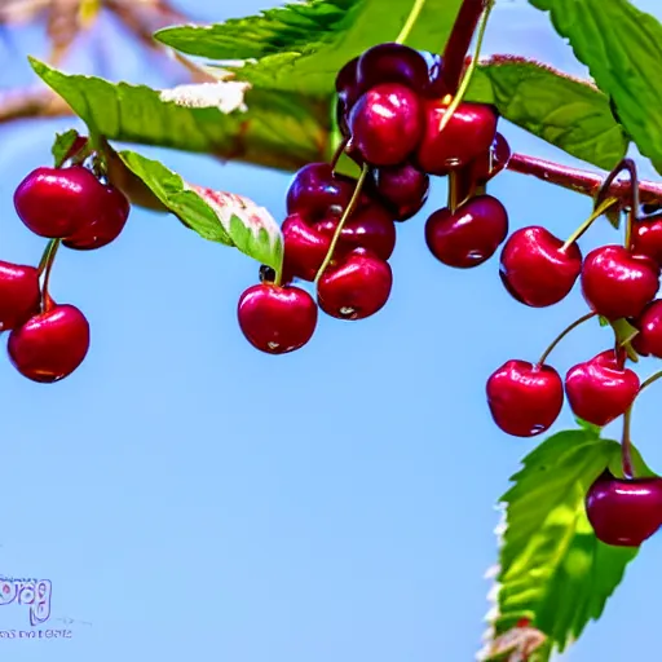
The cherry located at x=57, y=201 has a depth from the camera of 0.358m.
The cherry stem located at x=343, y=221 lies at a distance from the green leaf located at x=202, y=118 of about 0.052m.
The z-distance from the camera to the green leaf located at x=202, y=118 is 0.384m.
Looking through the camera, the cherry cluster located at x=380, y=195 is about 0.368m away.
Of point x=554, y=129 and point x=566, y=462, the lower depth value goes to point x=554, y=129.
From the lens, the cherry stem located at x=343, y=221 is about 0.358m away.
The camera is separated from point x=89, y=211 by 0.361m.
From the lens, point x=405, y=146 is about 0.348m away.
